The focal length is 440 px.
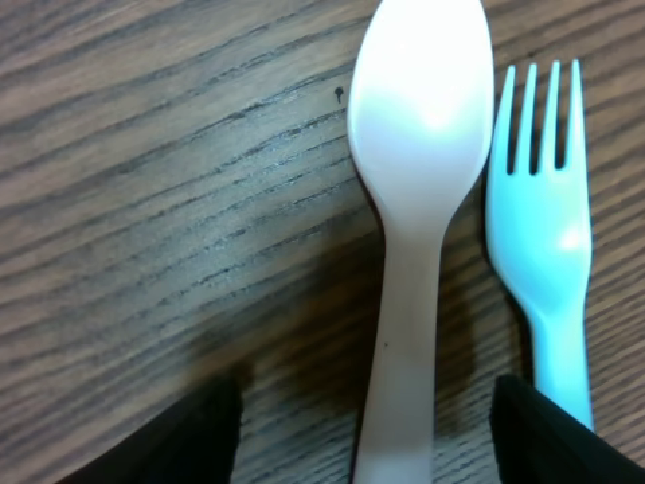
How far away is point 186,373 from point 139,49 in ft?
0.255

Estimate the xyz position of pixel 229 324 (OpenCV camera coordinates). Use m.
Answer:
(-0.022, 0.020, 0.108)

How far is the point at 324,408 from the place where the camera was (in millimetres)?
109

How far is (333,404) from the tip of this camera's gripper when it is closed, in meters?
0.016

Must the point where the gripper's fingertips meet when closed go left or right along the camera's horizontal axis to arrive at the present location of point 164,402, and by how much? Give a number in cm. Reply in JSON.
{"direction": "left", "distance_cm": 4.6}

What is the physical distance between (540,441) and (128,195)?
0.327ft

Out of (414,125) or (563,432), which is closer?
(563,432)

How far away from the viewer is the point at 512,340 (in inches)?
4.22

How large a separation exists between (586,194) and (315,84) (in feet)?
0.230

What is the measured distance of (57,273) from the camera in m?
0.108

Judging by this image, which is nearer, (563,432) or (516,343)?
(563,432)

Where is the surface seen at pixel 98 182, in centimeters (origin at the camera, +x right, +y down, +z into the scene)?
(-5.2, -1.4, 10.7)

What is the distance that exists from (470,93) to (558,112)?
2.8cm

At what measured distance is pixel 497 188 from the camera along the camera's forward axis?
10.0 cm

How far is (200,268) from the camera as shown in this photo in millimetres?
108

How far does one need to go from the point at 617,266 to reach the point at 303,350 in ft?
0.272

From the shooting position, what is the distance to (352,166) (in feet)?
0.347

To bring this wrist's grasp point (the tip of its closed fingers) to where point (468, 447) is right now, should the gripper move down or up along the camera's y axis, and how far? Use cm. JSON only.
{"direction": "down", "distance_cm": 1.8}

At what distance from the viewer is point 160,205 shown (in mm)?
107

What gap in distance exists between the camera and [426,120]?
93 millimetres

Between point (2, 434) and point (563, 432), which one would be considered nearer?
point (563, 432)

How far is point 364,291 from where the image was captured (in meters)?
0.107

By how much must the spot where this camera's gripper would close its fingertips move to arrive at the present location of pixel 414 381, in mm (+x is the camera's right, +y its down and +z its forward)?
(14, -1, 9)

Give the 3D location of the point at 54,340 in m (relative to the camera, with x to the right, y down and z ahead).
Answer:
(-0.064, 0.024, 0.110)

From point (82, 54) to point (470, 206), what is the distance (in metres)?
0.098
